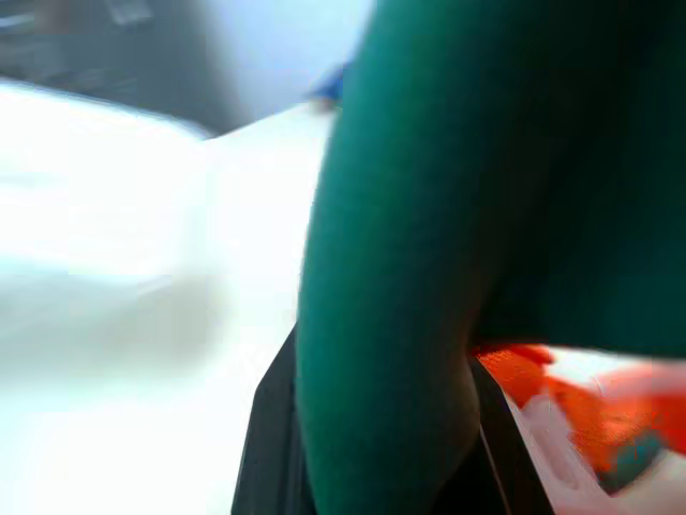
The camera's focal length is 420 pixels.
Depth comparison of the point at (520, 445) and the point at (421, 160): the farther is the point at (520, 445).
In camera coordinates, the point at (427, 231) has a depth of 5 cm.
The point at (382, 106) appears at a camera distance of 4 cm.
